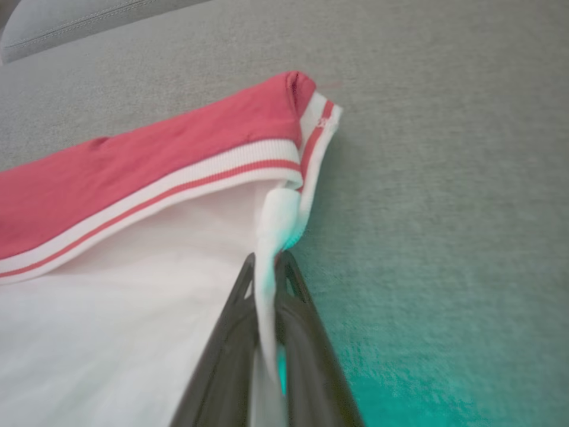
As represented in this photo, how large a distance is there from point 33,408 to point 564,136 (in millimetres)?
234

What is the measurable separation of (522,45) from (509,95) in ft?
0.14

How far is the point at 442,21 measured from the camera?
17.9 centimetres

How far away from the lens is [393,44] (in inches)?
6.78

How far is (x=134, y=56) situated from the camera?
0.22 metres

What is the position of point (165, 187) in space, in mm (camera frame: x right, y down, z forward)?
(-48, -11, 116)

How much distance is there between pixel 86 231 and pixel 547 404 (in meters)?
0.17

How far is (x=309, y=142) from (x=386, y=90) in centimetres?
5.9

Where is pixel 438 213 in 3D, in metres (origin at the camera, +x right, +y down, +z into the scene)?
(0.058, 0.000, 0.115)

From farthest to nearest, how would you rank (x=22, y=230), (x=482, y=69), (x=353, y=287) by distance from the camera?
(x=482, y=69) > (x=22, y=230) > (x=353, y=287)

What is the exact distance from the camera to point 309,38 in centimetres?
18.7

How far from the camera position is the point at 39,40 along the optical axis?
0.43m

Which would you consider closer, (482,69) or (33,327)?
(33,327)

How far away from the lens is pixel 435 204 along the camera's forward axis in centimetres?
11.7

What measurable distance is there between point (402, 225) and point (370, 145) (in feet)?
0.14

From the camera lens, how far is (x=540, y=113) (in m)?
0.13

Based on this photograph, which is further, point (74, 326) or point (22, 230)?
point (22, 230)

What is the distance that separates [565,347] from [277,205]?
100 mm

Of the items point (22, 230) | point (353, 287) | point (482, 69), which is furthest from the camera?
point (482, 69)

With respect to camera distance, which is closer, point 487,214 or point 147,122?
point 487,214

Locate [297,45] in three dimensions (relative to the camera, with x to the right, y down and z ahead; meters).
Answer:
(0.007, -0.101, 0.185)

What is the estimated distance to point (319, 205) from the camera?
0.404 feet

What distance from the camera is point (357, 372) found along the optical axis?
0.09 meters
